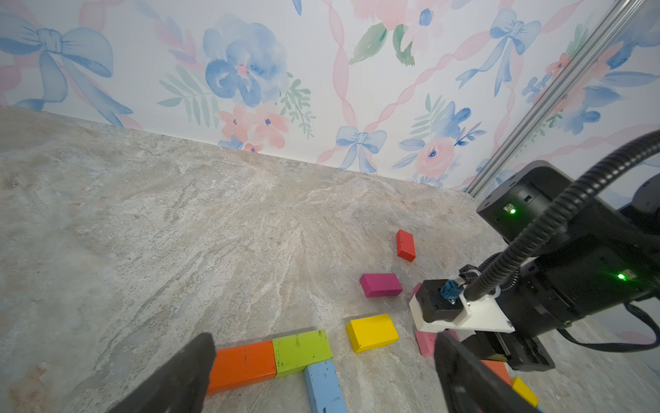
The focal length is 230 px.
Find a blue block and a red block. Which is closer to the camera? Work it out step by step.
Blue block: pixel (324, 390), depth ~ 21.3 cm
Red block: pixel (404, 238), depth ~ 42.8 cm
Comparison: 21.3 < 42.8
Closer to the camera: blue block
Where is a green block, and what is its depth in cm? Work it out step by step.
Location: (303, 349)
Endpoints: (275, 358), (330, 346)
Size in pixels = sqrt((330 - 275)**2 + (358 - 346)**2) = 56 px
True size ~ 5.6 cm
Depth = focal length * true size / size in pixels = 230 * 5.6 / 56 = 23.0 cm
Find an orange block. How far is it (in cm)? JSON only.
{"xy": [244, 366], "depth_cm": 20.5}
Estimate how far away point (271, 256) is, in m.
0.315
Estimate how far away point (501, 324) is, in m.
0.225
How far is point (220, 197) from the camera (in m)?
0.364
